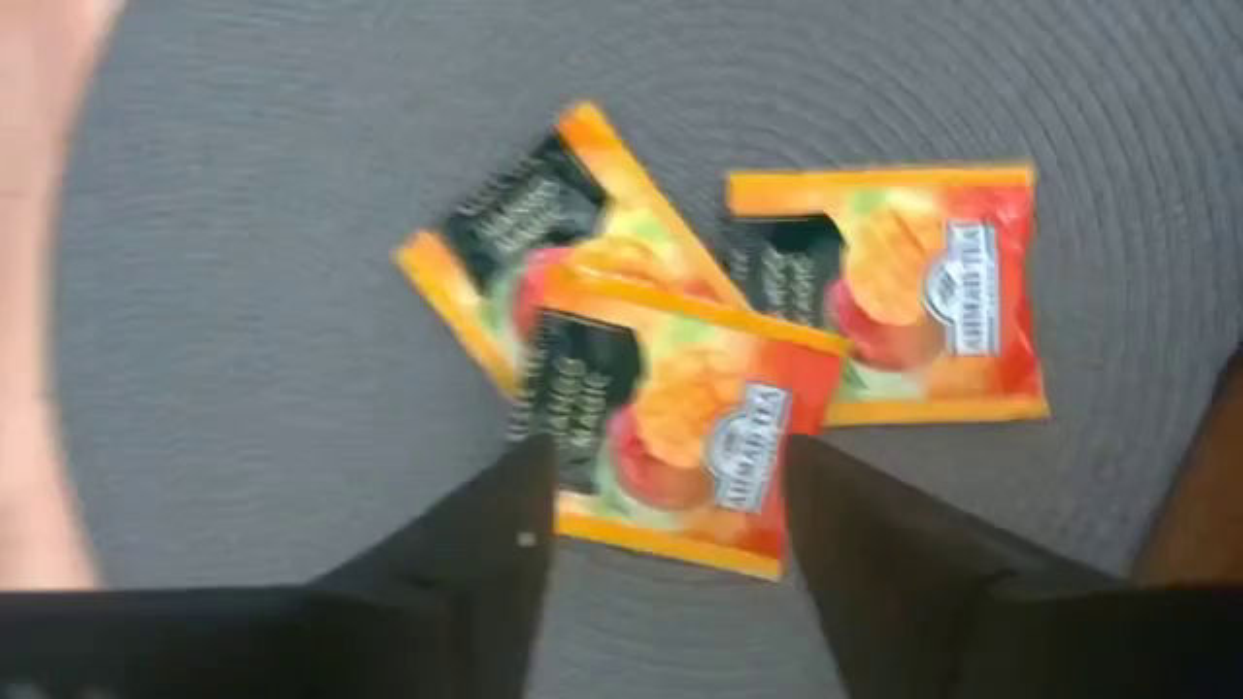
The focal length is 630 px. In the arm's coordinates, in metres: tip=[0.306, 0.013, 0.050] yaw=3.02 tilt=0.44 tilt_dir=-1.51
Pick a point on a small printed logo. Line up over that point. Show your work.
Small printed logo: pixel (744, 443)
Where the gripper would land: (674, 442)
Offset right in the image ≈ 0.017 m
Offset up in the image ≈ 0.000 m
Image right, in the arm's axes = (cos(yaw), sin(yaw)) = (cos(3.02), sin(3.02)) = (-0.993, 0.121)
Image up, in the arm's axes = (-sin(yaw), cos(yaw)) = (-0.121, -0.993)
Move = offset right × image right + offset up × image up = 0.017 × (-0.993, 0.121) + 0.000 × (-0.121, -0.993) = (-0.017, 0.002) m
New position = tip + move = (0.306, 0.013) + (-0.017, 0.002) = (0.289, 0.015) m
Distance to move = √((-0.017)² + 0.002²) = 0.017 m
Lined up before the move (within 0.02 m)? 0.017 < 0.02, so yes
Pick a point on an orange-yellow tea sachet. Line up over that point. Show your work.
Orange-yellow tea sachet: pixel (878, 253)
Where the gripper would land: (674, 442)
Offset right in the image ≈ 0.053 m
Offset up in the image ≈ 0.048 m
Image right, in the arm's axes = (cos(yaw), sin(yaw)) = (cos(3.02), sin(3.02)) = (-0.993, 0.121)
Image up, in the arm's axes = (-sin(yaw), cos(yaw)) = (-0.121, -0.993)
Move = offset right × image right + offset up × image up = 0.053 × (-0.993, 0.121) + 0.048 × (-0.121, -0.993) = (-0.058, -0.041) m
New position = tip + move = (0.306, 0.013) + (-0.058, -0.041) = (0.248, -0.028) m
Distance to move = √((-0.058)² + (-0.041)²) = 0.071 m
Lined up before the move (within 0.02 m)? 0.071 ≥ 0.02, so no
